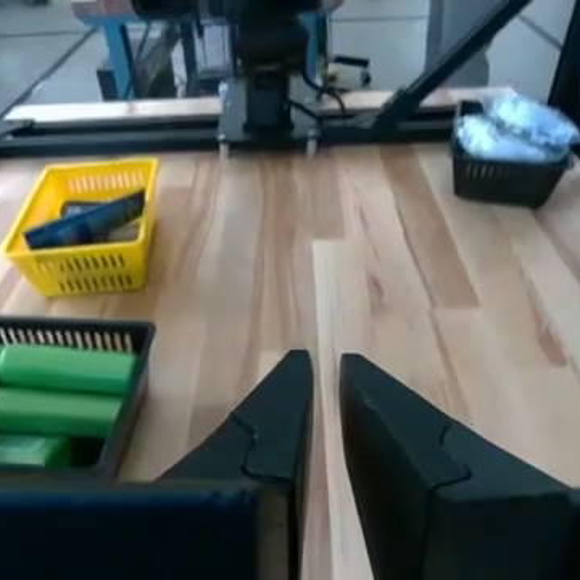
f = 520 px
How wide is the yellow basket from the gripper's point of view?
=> Looks like 12.2 centimetres.
